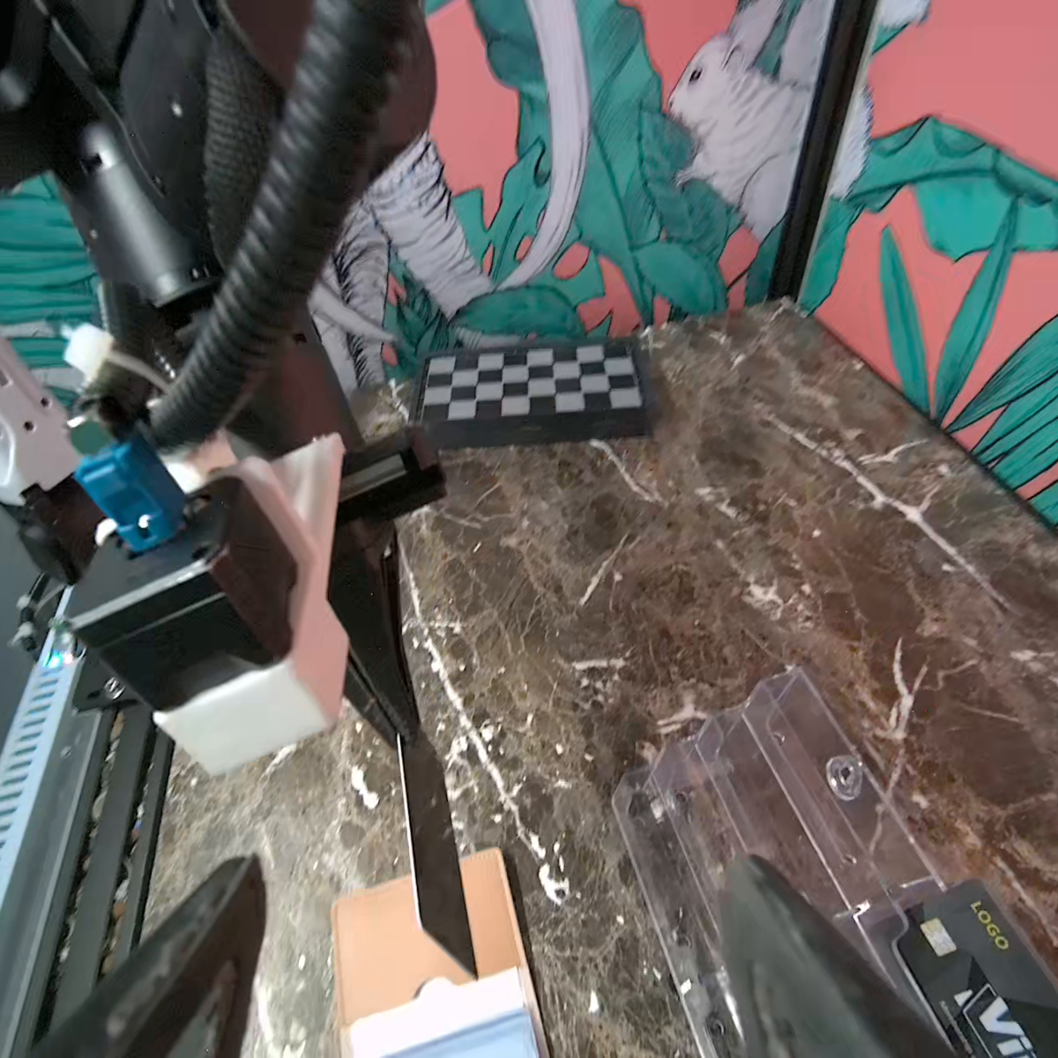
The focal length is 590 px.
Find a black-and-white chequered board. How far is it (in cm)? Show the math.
Location: (537, 394)
Endpoints: (417, 401), (646, 387)
Apparent span = √((646 − 417)² + (401 − 387)²) = 229 px
Actual span ≈ 23.5 cm
Depth = focal length × actual span / apparent span = 590 × 23.5 / 229 = 60.5 cm
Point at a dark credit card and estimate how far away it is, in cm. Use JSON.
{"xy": [1002, 1008], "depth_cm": 22.2}
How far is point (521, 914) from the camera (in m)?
0.344
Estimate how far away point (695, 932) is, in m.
0.329
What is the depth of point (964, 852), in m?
0.341
